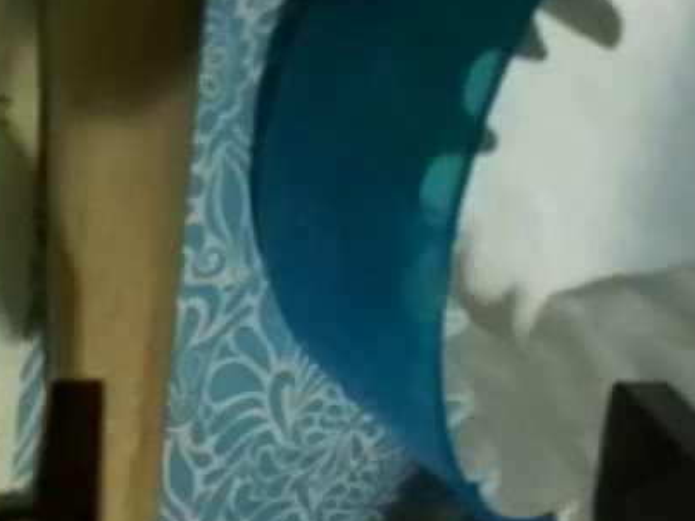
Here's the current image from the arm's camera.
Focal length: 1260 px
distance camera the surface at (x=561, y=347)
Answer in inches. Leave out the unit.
10.0
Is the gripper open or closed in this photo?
Open
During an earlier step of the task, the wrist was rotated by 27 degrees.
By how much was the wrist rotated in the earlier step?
27 degrees
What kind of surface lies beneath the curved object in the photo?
A blue and white patterned surface
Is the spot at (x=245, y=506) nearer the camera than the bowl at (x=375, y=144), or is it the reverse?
bowl
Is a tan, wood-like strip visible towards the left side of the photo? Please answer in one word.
Yes
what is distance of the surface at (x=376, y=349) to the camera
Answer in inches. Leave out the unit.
7.7
